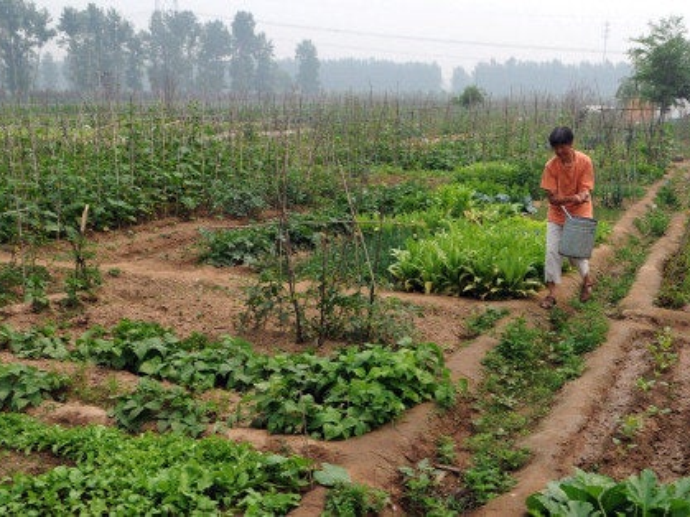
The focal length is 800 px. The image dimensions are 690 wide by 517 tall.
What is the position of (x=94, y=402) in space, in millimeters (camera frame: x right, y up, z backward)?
(-1503, -867, -4887)

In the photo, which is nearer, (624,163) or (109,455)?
(109,455)

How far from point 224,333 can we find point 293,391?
1652mm

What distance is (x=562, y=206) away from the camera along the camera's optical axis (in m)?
7.03

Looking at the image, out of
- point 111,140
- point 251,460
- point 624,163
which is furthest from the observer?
point 624,163

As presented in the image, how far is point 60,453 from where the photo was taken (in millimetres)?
4113

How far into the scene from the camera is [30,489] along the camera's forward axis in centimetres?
369

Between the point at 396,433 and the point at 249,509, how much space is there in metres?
1.26

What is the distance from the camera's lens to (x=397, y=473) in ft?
13.9

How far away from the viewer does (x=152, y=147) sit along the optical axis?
11298 mm

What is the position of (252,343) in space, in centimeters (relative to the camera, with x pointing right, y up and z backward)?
(-69, -64, -603)

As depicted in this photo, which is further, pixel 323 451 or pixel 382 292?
pixel 382 292

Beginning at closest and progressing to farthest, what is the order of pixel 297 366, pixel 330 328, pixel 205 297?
pixel 297 366 → pixel 330 328 → pixel 205 297

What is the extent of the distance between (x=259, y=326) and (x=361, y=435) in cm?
201

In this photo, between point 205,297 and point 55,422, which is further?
point 205,297

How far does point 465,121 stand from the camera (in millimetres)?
26419

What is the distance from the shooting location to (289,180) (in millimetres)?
12092

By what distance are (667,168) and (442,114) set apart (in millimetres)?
11726

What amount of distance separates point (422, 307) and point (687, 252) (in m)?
3.32

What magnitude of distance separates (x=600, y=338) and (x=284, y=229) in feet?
9.01

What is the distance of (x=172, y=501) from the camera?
3.57 m

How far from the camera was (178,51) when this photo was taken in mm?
75486

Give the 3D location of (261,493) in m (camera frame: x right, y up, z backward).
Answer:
(-0.39, -1.11, -3.79)
